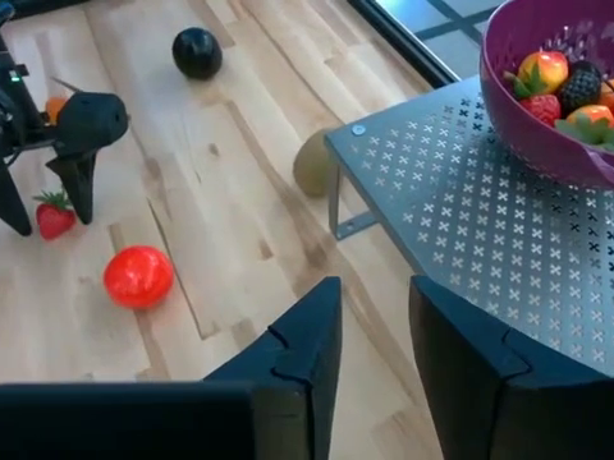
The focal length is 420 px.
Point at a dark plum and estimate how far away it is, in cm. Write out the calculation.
Pixel: (198, 51)
Edge pixels: (196, 27), (196, 79)
Size in pixels = 79 - 27 = 52 px
Actual size ≈ 5.9 cm
Depth = focal length · actual size / size in pixels = 420 · 5.9 / 52 = 47.7 cm
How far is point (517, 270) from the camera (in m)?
0.243
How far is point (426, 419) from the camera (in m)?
0.324
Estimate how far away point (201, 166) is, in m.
0.450
